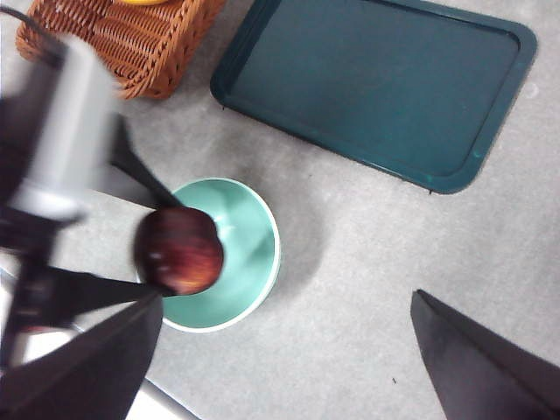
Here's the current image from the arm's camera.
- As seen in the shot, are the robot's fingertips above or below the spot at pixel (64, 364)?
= above
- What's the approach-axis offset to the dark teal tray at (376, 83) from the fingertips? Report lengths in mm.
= 275
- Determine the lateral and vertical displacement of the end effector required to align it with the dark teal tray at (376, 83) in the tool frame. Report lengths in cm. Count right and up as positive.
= [+8.2, +4.8]
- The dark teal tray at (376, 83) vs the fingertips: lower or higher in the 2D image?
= higher
